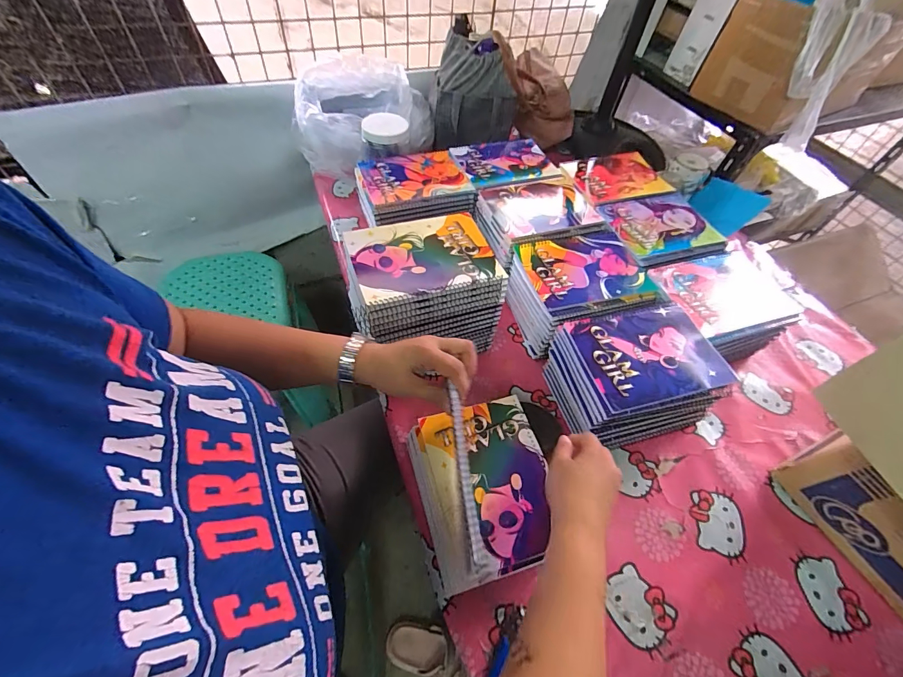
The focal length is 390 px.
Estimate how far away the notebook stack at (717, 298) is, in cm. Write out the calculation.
Edges: (671, 264), (752, 354)
Real span: about 21.1 cm
Span in pixels = sqrt((752 - 671)^2 + (354 - 264)^2) = 121 px
Distance from the camera = focal length * real span / span in pixels = 390 * 21.1 / 121 = 68.0 cm
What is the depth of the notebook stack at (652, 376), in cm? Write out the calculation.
Edges: (552, 396), (720, 355)
Real span: about 26.4 cm
Span in pixels = sqrt((720 - 552)^2 + (396 - 355)^2) = 173 px
Distance from the camera = focal length * real span / span in pixels = 390 * 26.4 / 173 = 59.5 cm
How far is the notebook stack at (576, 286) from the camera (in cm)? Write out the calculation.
Edges: (526, 348), (659, 287)
Real span: about 26.1 cm
Span in pixels = sqrt((659 - 526)^2 + (348 - 287)^2) = 146 px
Distance from the camera = focal length * real span / span in pixels = 390 * 26.1 / 146 = 69.7 cm
